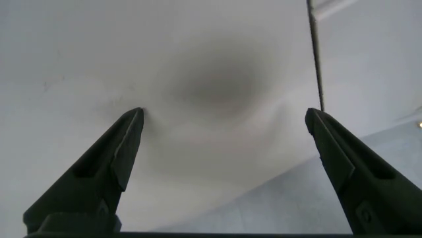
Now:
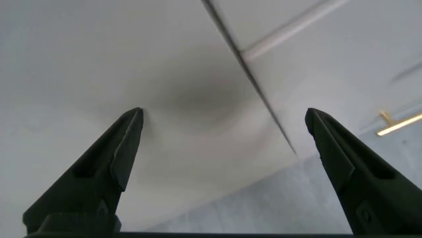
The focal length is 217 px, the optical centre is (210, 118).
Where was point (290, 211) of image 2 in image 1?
[307, 199]
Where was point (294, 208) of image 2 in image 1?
[312, 196]
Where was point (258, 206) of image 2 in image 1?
[274, 191]
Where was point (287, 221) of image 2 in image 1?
[304, 208]
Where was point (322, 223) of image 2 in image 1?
[340, 213]
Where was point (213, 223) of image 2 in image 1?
[229, 204]
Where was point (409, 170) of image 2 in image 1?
out of view
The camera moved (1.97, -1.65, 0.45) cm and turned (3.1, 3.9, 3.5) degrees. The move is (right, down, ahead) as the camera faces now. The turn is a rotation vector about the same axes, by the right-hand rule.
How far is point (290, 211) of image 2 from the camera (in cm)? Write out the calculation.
Same point in image 1: (307, 199)
Lens distortion: small
Corrected for the turn = (307, 199) rotated by (-3.1, -3.9, -3.5) degrees = (297, 204)
Parallax in x = 297 - 290 = 7 px, too small to triangulate
Estimated depth ≈ 55.3 cm
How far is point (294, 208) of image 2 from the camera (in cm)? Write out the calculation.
Same point in image 1: (312, 196)
Lens distortion: small
Corrected for the turn = (312, 196) rotated by (-3.1, -3.9, -3.5) degrees = (301, 201)
Parallax in x = 301 - 294 = 7 px, too small to triangulate
Estimated depth ≈ 55.1 cm
